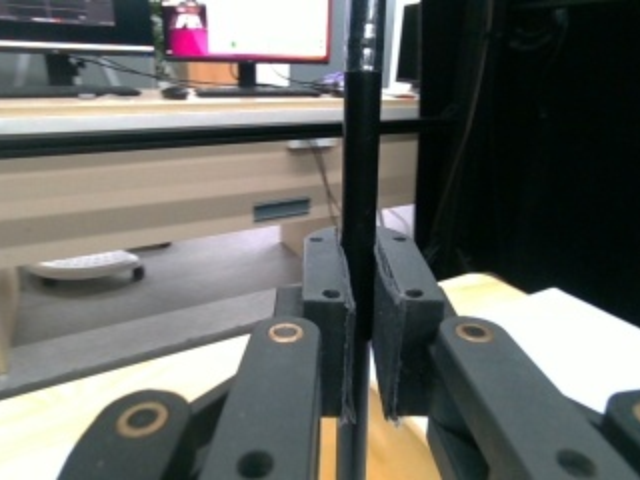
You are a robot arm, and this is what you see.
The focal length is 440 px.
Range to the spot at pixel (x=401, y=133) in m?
Roughly 1.24 m from the viewpoint.
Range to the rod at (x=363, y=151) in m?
Roughly 0.09 m from the viewpoint.
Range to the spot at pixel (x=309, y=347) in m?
Roughly 0.07 m from the viewpoint.
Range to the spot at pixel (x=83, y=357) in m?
Roughly 1.31 m from the viewpoint.
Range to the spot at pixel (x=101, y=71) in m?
Roughly 1.73 m from the viewpoint.
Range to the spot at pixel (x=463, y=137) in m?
Roughly 1.29 m from the viewpoint.
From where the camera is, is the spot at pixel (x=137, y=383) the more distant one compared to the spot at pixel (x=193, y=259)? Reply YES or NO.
NO
